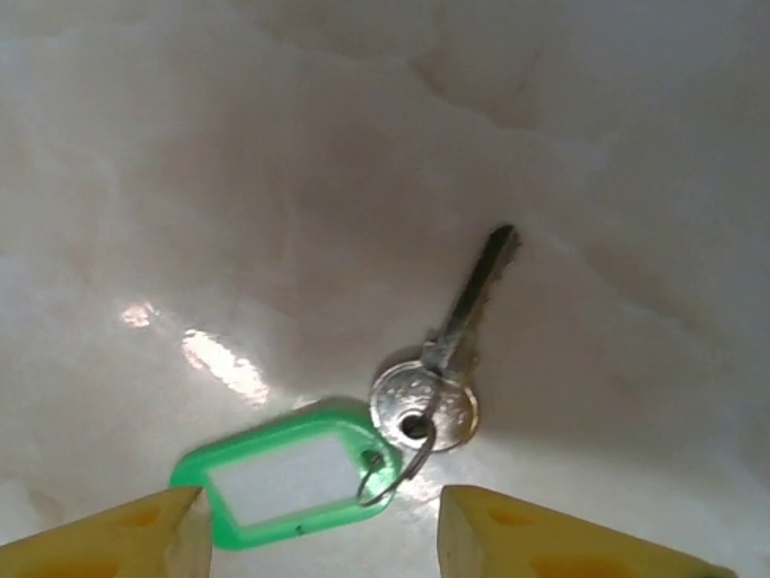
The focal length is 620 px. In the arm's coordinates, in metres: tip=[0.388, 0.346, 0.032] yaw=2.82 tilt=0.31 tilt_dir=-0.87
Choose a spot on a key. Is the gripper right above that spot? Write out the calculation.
Key: pixel (423, 391)
Where the gripper would land: (352, 449)
Offset right in the image: about 0.012 m
Offset up in the image: about 0.014 m
Image right, in the arm's axes = (cos(yaw), sin(yaw)) = (cos(2.82), sin(2.82)) = (-0.949, 0.316)
Image up, in the arm's axes = (-sin(yaw), cos(yaw)) = (-0.316, -0.949)
Move = offset right * image right + offset up * image up = 0.012 * (-0.949, 0.316) + 0.014 * (-0.316, -0.949) = (-0.016, -0.009) m
New position = tip + move = (0.388, 0.346) + (-0.016, -0.009) = (0.372, 0.337) m
Length of the move = sqrt((-0.016)^2 + (-0.009)^2) = 0.018 m
Lined up (within 0.02 m)? 0.018 < 0.02, so yes
